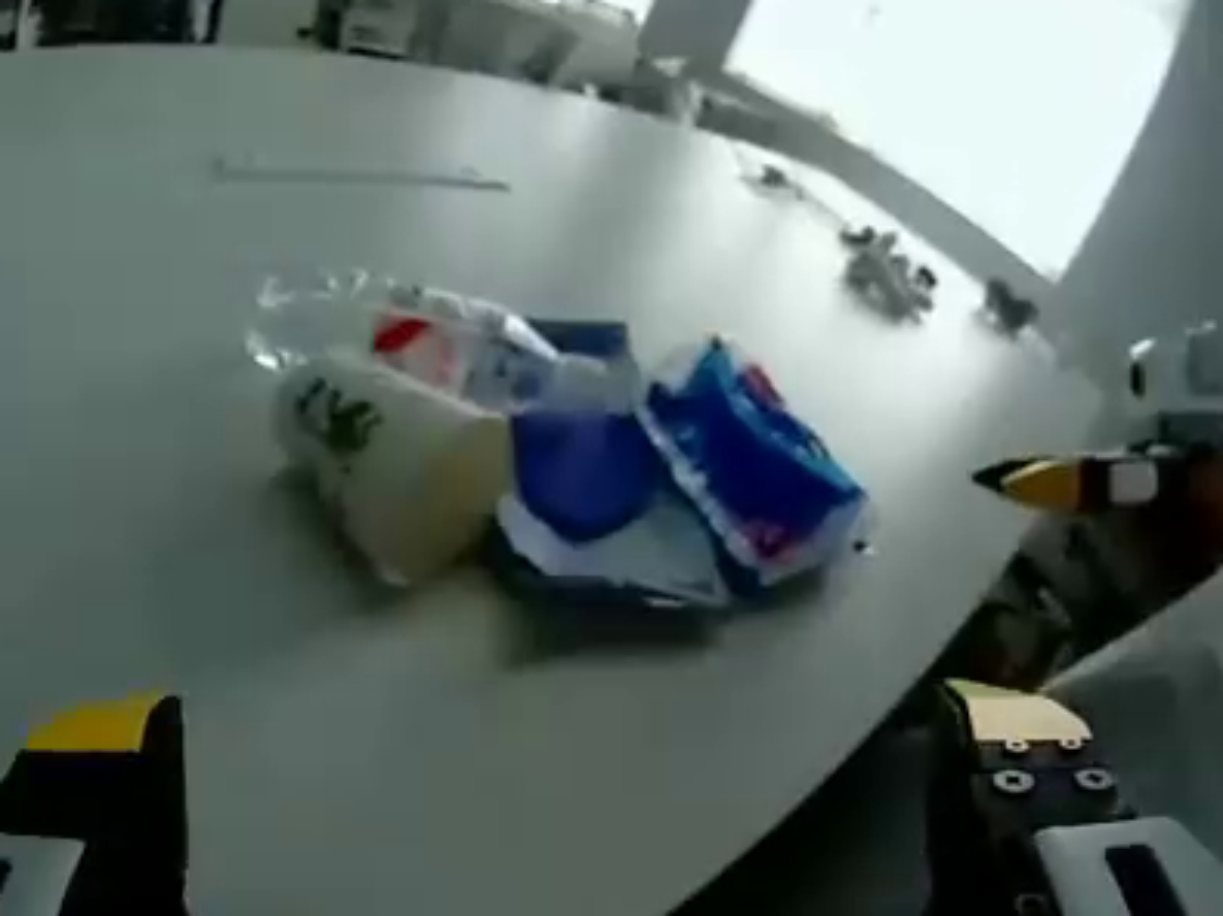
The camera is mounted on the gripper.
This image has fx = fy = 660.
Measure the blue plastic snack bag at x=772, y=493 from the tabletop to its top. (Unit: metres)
0.055 m
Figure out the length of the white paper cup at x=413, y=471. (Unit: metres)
0.096 m
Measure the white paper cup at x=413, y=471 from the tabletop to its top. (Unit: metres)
0.067 m
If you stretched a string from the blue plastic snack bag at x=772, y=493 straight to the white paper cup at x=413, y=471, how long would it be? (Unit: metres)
0.188 m
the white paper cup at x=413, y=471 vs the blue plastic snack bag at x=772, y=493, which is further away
the blue plastic snack bag
